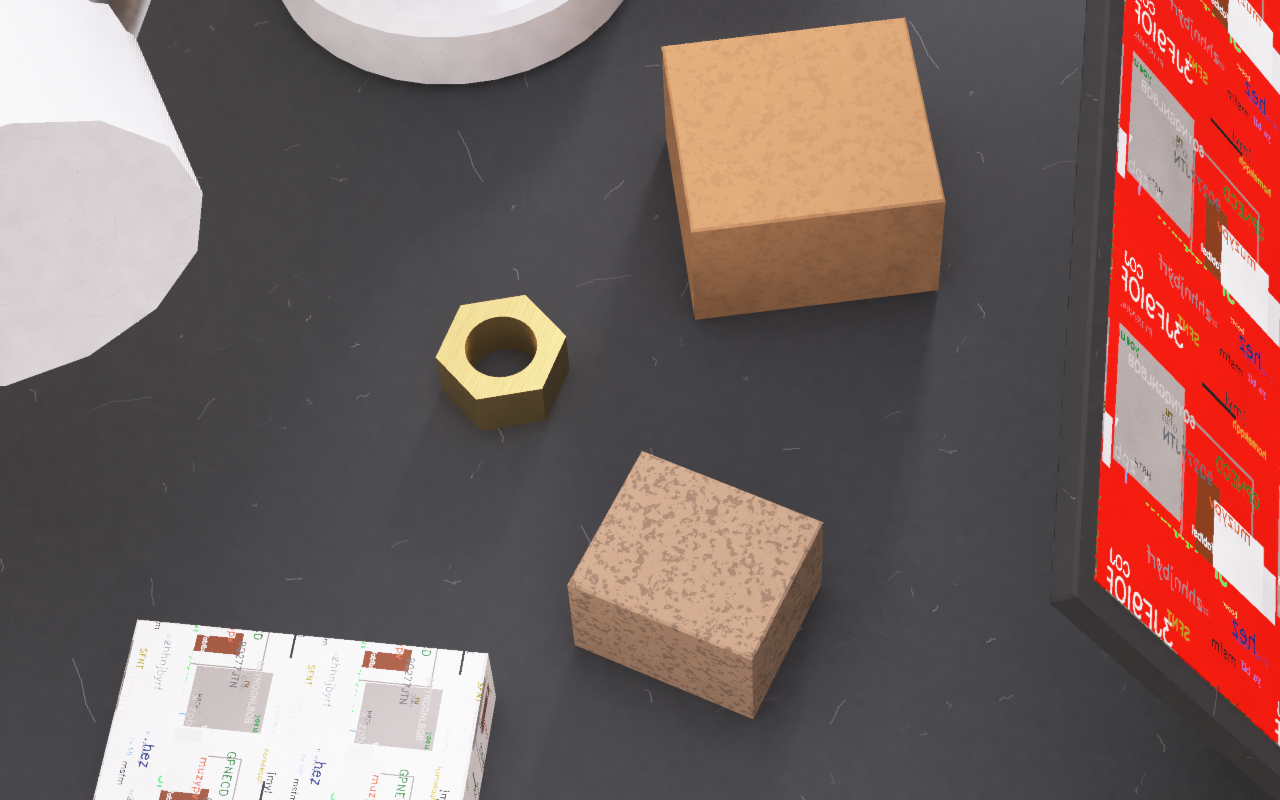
the camera and the spot at <151, 568> more than 400 mm apart? (yes/no)
yes
Say how far the nut @ <496, 334> is from the spot at <793, 207>. Use millimetres.
roughly 112 mm
How far off is the box @ <802, 168> from whoever took this picture (millimetres)?
roughly 987 mm
between the nut @ <496, 334> and the spot at <1099, 220> which is further from camera
the nut @ <496, 334>
What's the depth to the spot at <1275, 185> (millimetres)?
roughly 916 mm
If I'm looking through this camera, how far away is the spot at <321, 736> (millimetres)?
roughly 907 mm
